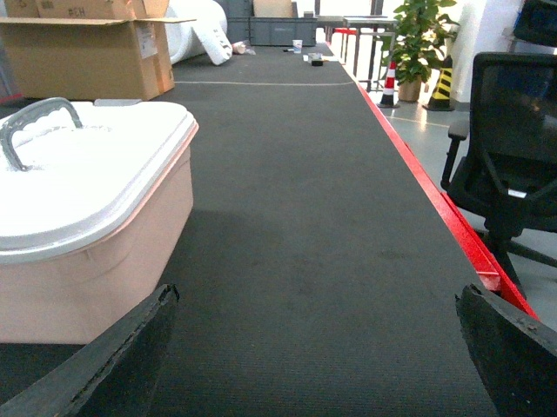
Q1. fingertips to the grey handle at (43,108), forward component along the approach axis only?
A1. 27.7 centimetres more.

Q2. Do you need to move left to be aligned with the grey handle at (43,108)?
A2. yes

